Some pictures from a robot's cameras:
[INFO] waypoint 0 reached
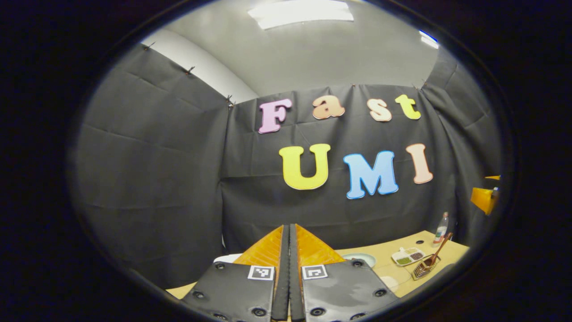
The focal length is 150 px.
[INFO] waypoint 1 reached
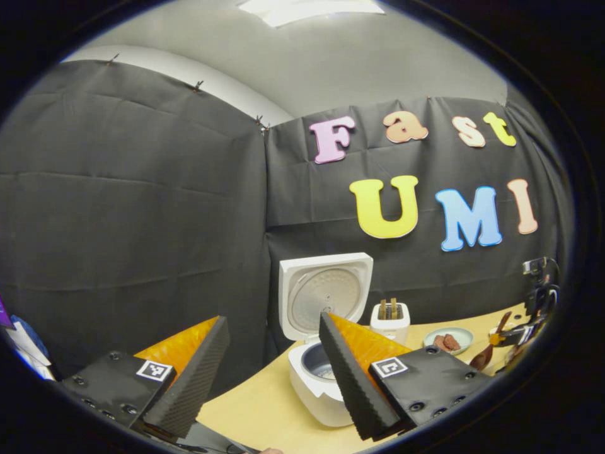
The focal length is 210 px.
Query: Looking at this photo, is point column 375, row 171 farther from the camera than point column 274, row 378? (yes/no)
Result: Yes.
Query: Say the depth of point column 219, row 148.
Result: 0.96 meters.
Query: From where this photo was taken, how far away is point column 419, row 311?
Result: 0.79 meters.
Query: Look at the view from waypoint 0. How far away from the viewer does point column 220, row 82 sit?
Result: 1.87 meters.
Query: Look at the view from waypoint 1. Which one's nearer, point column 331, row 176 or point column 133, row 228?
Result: Point column 133, row 228.
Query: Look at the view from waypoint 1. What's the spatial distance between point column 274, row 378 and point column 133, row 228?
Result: 0.75 meters.
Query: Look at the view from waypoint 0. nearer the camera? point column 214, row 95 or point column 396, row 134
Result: Point column 396, row 134.
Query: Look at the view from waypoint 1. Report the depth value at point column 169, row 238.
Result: 0.66 meters.
